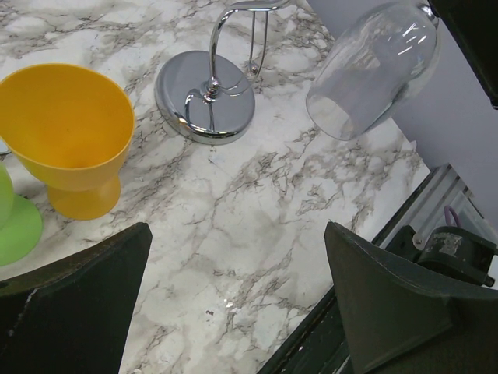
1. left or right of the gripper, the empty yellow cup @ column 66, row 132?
left
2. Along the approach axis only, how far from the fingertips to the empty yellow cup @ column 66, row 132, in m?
0.135 m
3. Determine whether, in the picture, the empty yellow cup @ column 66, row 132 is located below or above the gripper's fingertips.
above
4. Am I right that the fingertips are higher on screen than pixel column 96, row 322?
yes
